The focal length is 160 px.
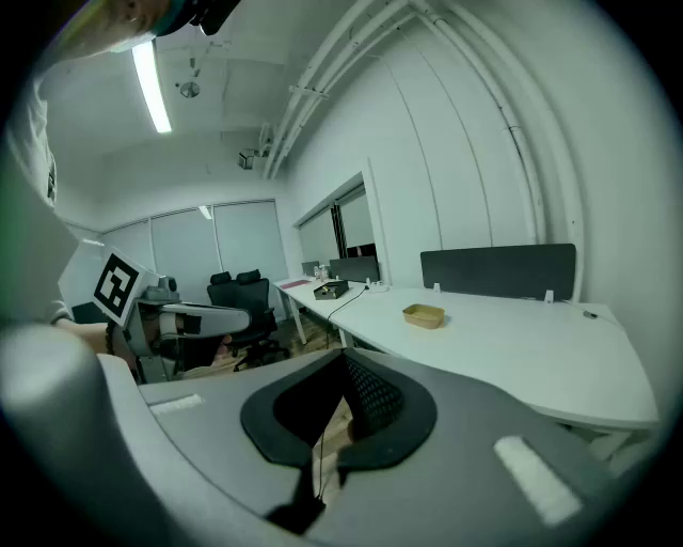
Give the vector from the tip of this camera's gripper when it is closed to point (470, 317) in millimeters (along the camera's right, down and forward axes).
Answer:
(533, 144, 443)

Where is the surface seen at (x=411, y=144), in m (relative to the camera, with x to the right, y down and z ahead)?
(0.475, -0.871, 0.899)

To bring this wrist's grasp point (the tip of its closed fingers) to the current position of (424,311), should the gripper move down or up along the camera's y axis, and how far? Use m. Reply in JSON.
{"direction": "down", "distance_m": 0.137}

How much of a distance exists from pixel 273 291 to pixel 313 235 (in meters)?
1.30

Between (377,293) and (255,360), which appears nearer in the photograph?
(377,293)

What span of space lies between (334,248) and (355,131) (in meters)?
1.45

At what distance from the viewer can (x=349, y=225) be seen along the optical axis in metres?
1.97

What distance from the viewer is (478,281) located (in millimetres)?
686

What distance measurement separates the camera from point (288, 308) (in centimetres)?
304.9

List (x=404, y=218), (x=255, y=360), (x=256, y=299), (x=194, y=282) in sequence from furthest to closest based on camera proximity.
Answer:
(x=194, y=282), (x=256, y=299), (x=255, y=360), (x=404, y=218)

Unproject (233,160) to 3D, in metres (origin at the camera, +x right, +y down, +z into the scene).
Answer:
(-2.176, -2.174, 2.459)

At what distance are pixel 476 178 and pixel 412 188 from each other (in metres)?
0.43

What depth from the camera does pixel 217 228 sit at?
240.1 cm

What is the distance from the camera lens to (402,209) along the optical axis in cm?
110.9

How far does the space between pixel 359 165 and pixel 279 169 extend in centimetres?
253.7

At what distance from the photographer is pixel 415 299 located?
2.901 feet

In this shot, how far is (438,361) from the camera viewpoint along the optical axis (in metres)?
0.40

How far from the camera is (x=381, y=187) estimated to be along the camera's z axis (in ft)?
3.99

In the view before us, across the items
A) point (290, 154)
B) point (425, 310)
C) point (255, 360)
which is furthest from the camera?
point (290, 154)

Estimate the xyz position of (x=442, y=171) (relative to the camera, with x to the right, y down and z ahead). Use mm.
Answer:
(609, -605, 802)

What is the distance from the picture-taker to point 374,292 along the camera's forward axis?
1176mm

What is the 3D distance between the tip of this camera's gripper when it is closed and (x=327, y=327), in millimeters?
2462

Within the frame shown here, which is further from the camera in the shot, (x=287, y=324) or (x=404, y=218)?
(x=287, y=324)

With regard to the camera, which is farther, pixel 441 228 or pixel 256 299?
pixel 256 299

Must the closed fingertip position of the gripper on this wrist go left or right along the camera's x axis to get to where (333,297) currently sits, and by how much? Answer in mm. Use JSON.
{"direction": "left", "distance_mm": 64}

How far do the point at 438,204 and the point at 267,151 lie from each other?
122.20 inches

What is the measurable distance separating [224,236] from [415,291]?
3.08 metres
